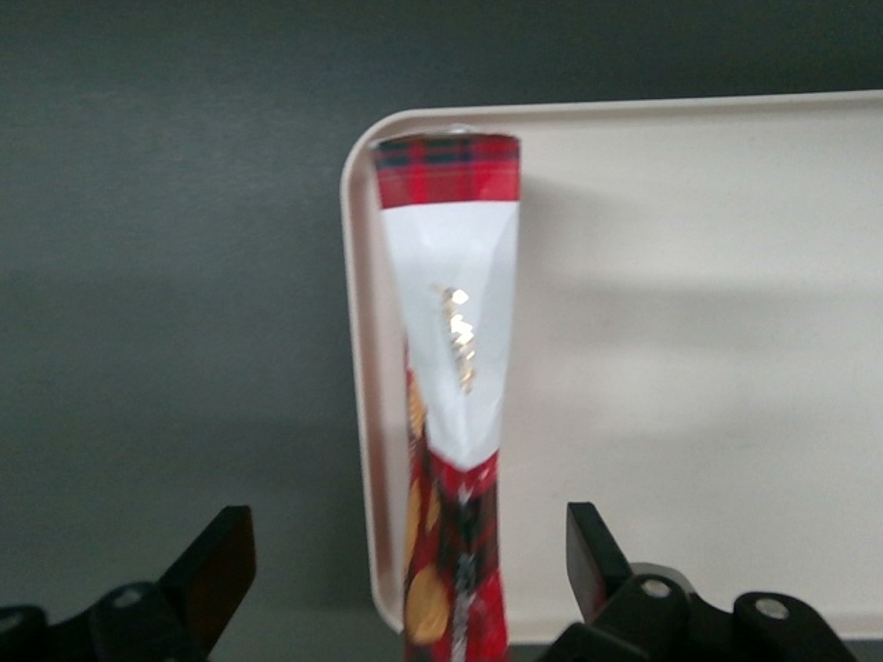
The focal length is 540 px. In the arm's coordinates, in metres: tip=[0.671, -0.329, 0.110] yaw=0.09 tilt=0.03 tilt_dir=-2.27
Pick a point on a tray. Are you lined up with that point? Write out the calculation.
Tray: at (718, 345)
Spot straight below the gripper: (407, 498)
Gap right in the image ≈ 0.142 m
Gap up in the image ≈ 0.029 m
Image right, in the arm's axes = (cos(yaw), sin(yaw)) = (cos(0.09), sin(0.09)) = (0.996, 0.090)
Image up, in the arm's axes = (-sin(yaw), cos(yaw)) = (-0.090, 0.996)
Move = gap right × image right + gap up × image up = 0.142 × (0.996, 0.090) + 0.029 × (-0.090, 0.996) = (0.139, 0.042) m
Goal = tip + move = (0.671, -0.329) + (0.139, 0.042) = (0.810, -0.287) m
Length of the move = √(0.139² + 0.042²) = 0.145 m
Lined up (within 0.02 m)? 0.145 ≥ 0.02, so no
